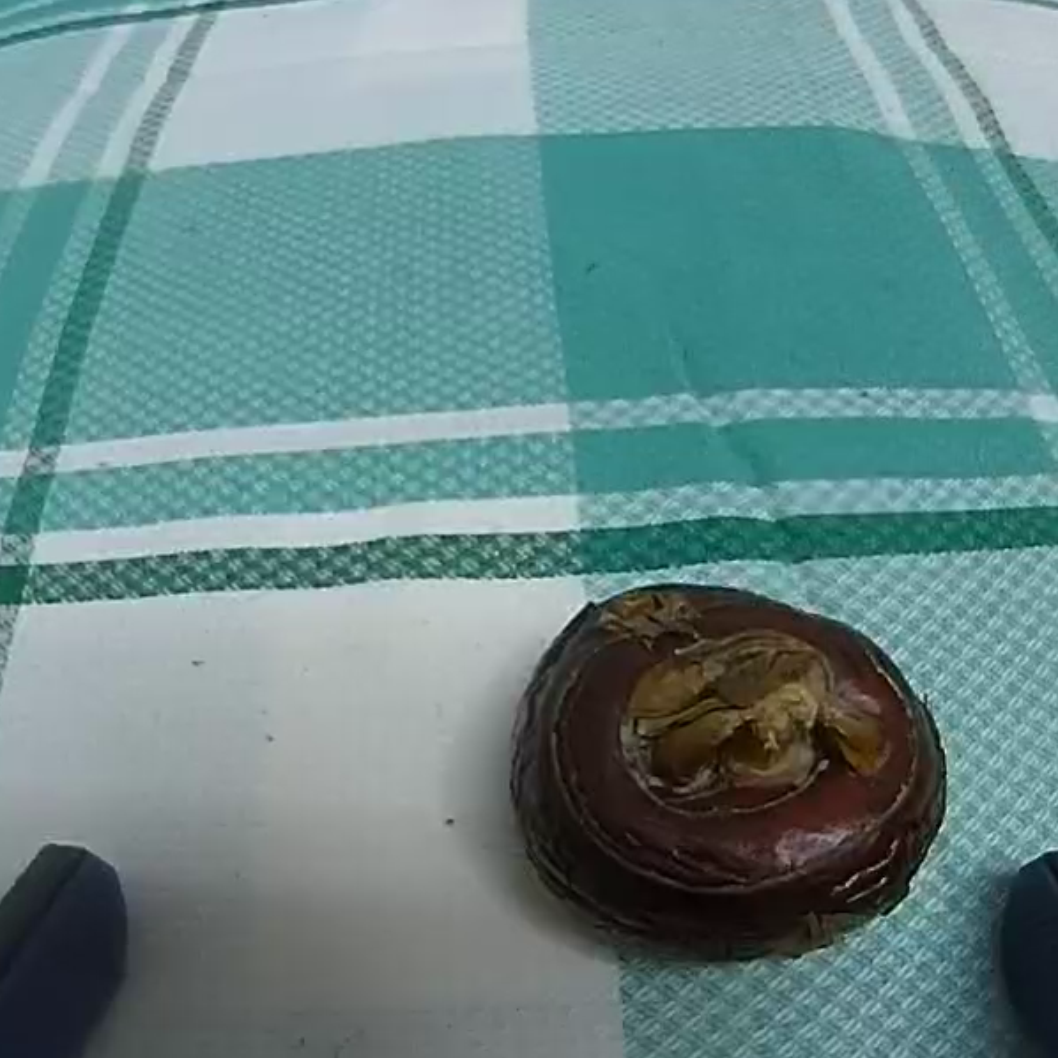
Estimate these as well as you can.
Suppose the dark brown flat fruit at <731, 797> gets flicked horizontally so it crosses the whole picture before leaving. Does it go right or left? left
If this photo were flipped vertically, which side would the dark brown flat fruit at <731, 797> be on, left or right? right
